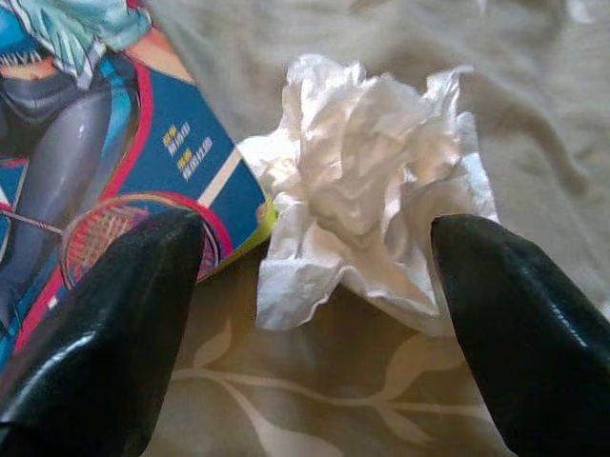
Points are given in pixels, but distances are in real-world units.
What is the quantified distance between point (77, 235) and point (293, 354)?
7.7 centimetres

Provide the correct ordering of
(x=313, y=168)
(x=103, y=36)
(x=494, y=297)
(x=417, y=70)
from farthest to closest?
(x=417, y=70)
(x=103, y=36)
(x=313, y=168)
(x=494, y=297)

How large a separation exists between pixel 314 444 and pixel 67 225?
105 millimetres

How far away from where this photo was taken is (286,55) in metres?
0.15

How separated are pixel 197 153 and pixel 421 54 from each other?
0.338 ft

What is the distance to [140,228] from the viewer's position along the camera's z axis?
7.8 cm

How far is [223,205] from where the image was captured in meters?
0.12

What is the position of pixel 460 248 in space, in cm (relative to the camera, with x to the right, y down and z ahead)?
(3.6, 0.5, 8.7)

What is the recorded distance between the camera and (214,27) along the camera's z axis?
0.15 metres

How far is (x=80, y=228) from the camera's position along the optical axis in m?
0.12

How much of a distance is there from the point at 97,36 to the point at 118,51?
10mm

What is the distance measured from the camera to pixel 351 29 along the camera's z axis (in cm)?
15.9

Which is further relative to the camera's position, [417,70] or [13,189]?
[417,70]

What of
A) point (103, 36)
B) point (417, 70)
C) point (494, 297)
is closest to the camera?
point (494, 297)

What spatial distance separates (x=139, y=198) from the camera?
4.65 inches

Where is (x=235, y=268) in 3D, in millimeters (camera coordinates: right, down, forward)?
(-23, 15, 129)

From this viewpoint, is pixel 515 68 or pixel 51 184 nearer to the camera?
pixel 51 184

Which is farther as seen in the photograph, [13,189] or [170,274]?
[13,189]

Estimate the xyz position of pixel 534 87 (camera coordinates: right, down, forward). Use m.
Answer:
(0.099, -0.060, 0.163)

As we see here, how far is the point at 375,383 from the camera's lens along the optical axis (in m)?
0.12

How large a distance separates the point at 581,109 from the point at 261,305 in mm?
164

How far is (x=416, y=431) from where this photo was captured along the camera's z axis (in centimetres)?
12.5

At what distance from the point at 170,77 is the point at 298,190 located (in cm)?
6.2
